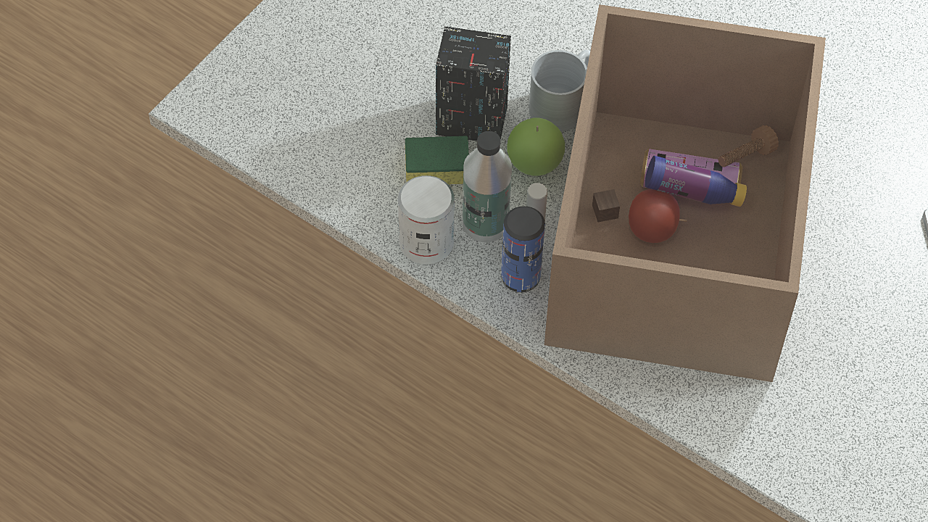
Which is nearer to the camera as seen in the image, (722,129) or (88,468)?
(722,129)

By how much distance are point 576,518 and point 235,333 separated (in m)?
0.672

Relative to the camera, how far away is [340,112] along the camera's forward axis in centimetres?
284.0

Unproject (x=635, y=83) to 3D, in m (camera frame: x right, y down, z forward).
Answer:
(0.236, -0.244, 2.772)

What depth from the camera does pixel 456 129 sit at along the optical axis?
280.0 cm

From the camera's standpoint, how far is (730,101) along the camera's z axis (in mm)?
2768

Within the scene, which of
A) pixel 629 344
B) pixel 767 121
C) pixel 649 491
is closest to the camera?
pixel 629 344

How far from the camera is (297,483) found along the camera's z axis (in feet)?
10.880

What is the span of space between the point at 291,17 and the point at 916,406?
1049mm

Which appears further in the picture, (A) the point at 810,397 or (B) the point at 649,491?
(B) the point at 649,491

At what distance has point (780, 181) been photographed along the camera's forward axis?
2781mm

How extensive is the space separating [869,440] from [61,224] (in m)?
1.623

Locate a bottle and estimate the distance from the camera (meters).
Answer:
[486, 189], 2.619 meters

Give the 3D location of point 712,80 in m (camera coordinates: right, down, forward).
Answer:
(0.337, -0.245, 2.736)

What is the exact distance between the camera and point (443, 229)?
264.2cm

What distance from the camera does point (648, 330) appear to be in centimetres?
256.3

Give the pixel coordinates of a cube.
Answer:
(605, 205)

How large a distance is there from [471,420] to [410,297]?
26.2 centimetres

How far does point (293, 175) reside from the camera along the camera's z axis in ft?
9.122
